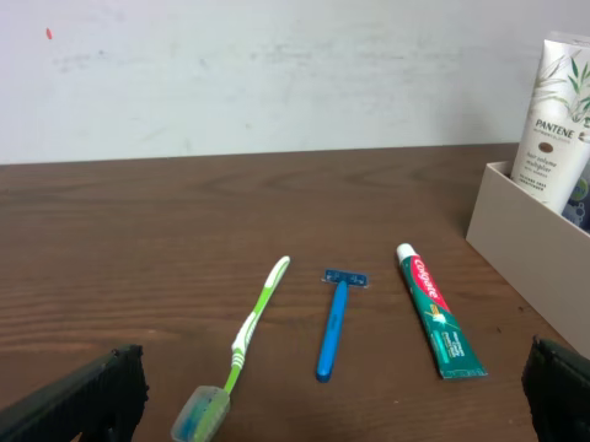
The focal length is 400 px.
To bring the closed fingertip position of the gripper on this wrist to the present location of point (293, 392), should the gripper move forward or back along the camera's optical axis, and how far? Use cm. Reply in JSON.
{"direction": "forward", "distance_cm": 18.0}

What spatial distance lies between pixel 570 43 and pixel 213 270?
35.5cm

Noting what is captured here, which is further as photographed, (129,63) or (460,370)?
(129,63)

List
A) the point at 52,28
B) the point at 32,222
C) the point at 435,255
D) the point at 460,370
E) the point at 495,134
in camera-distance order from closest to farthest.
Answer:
the point at 460,370 → the point at 435,255 → the point at 32,222 → the point at 52,28 → the point at 495,134

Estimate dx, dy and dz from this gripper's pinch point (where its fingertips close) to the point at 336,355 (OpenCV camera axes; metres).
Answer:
(0.025, 0.068, 0.206)

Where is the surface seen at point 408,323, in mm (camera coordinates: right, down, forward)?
(95, 85, 325)

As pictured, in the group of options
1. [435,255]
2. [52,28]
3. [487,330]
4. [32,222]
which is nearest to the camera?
[487,330]

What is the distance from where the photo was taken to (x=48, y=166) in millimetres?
582

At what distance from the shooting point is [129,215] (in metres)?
0.472

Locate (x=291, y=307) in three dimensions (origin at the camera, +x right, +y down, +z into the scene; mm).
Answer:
(-2, 74, 343)

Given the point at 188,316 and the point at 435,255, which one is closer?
the point at 188,316

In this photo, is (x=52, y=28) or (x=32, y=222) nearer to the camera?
(x=32, y=222)

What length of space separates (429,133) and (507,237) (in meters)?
0.321

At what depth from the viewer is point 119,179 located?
21.48 inches

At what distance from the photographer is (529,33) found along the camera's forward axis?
564 millimetres

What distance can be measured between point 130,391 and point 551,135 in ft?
1.115

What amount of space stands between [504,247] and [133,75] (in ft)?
1.619

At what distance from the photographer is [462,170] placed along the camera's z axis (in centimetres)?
57.2

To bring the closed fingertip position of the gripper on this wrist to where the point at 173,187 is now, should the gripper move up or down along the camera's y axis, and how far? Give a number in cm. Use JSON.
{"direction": "up", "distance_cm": 7.7}

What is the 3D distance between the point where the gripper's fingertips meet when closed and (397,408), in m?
0.201

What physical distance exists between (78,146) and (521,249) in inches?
22.58

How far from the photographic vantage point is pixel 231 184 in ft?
1.744

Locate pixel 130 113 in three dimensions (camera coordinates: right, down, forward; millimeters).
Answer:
(-223, -147, 564)

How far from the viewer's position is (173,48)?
52.5 centimetres

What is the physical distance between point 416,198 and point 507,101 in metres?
0.278

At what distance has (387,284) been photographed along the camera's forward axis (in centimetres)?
36.6

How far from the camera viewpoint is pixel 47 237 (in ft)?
1.429
